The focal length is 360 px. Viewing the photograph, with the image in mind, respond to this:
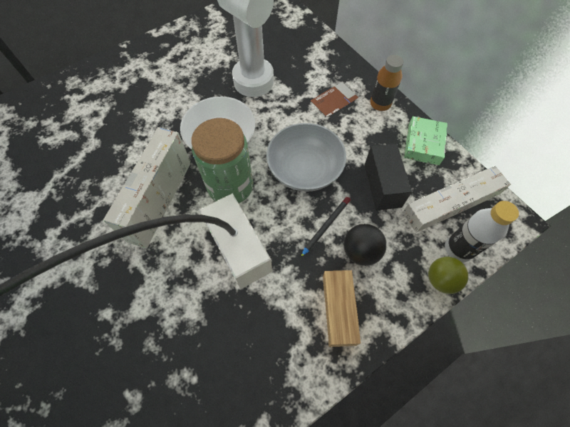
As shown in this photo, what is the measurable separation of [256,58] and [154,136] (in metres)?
0.248

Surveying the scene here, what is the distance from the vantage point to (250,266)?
52.0 centimetres

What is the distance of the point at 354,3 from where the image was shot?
1.090 meters

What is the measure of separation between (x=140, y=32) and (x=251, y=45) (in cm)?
151.8

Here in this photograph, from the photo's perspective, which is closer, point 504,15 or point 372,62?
point 504,15

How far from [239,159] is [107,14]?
74.99 inches

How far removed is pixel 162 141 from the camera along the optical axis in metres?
0.587

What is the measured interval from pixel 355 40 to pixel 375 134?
621mm

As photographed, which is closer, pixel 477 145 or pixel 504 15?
pixel 504 15

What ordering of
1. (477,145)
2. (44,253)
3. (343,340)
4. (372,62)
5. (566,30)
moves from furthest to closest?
(372,62) > (477,145) > (566,30) > (44,253) > (343,340)

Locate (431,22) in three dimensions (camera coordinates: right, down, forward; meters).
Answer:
(0.366, -0.479, 0.902)

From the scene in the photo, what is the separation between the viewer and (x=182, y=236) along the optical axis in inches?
24.11

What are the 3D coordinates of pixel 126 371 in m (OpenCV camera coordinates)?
(-0.229, 0.229, 0.521)

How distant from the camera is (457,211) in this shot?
2.004ft

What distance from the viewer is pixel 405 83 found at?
1.087 metres

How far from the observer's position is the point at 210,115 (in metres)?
0.718

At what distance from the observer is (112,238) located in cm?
37.0

